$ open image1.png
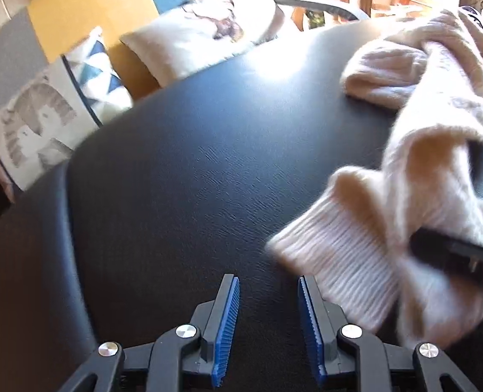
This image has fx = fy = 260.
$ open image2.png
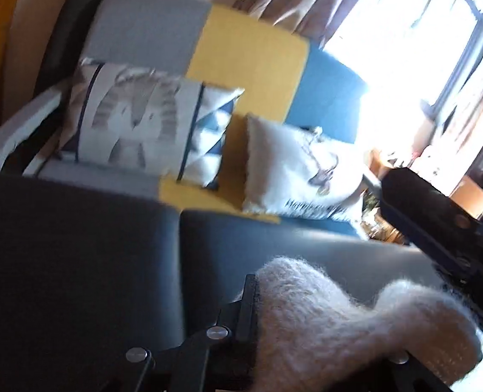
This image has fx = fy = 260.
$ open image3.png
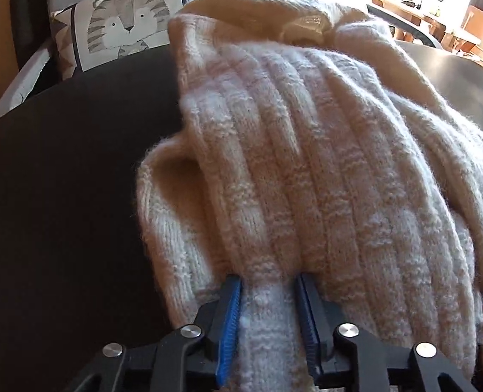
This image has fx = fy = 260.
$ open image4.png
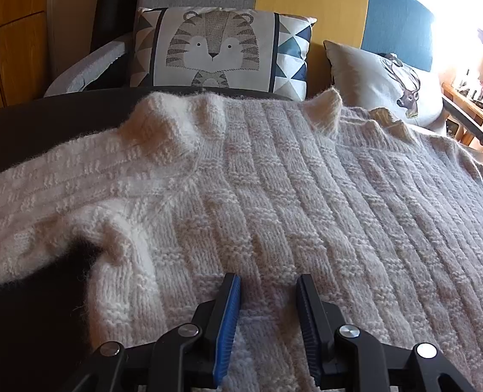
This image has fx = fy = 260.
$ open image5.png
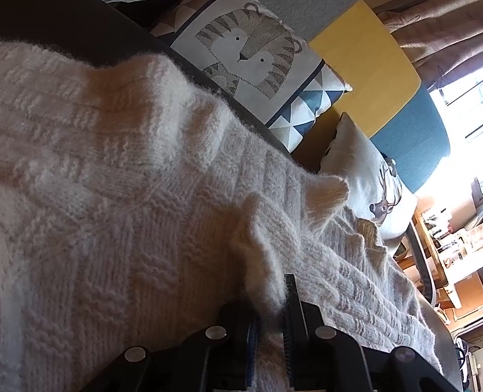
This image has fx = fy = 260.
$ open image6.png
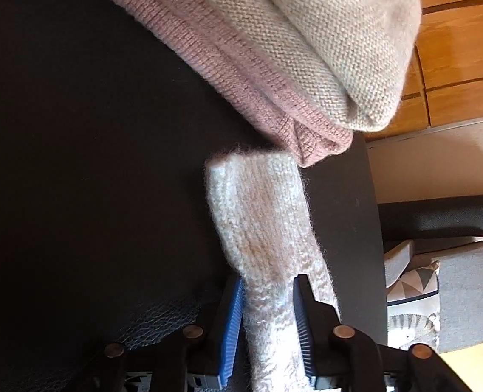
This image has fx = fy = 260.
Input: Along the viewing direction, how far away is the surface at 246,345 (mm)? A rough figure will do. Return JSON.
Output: {"result_mm": 126}
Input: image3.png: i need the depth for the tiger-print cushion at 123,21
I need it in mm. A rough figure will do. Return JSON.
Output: {"result_mm": 544}
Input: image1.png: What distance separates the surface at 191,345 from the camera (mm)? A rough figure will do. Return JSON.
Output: {"result_mm": 72}
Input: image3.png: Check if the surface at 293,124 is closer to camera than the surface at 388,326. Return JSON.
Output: {"result": false}
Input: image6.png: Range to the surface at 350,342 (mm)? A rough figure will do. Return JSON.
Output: {"result_mm": 66}
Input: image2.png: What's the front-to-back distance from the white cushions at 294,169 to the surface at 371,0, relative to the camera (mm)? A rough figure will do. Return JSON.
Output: {"result_mm": 149}
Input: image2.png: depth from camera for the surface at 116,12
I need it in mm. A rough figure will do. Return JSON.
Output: {"result_mm": 603}
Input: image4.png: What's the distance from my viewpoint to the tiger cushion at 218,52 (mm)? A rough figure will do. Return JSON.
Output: {"result_mm": 619}
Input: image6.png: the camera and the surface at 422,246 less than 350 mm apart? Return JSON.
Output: {"result": false}
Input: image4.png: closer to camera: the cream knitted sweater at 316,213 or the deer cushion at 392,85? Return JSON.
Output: {"result": "cream knitted sweater"}
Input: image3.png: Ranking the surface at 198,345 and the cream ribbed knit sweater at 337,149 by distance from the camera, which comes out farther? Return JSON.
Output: {"result": "cream ribbed knit sweater at 337,149"}
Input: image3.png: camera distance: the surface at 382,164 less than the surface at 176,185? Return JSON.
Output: {"result": true}
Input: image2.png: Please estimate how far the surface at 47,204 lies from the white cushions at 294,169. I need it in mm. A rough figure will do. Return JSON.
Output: {"result_mm": 668}
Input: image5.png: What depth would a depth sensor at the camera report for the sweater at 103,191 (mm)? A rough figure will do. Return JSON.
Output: {"result_mm": 93}
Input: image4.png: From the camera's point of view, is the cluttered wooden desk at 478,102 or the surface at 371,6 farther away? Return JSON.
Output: {"result": "cluttered wooden desk at 478,102"}
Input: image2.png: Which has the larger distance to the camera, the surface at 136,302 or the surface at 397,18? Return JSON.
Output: {"result": "surface at 397,18"}
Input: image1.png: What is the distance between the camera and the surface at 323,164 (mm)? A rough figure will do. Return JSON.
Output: {"result_mm": 201}
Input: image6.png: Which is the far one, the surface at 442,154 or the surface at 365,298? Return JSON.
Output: {"result": "surface at 442,154"}
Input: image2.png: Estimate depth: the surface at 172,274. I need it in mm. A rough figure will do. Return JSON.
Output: {"result_mm": 290}
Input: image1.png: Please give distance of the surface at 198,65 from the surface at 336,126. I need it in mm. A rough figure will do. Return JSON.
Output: {"result_mm": 563}
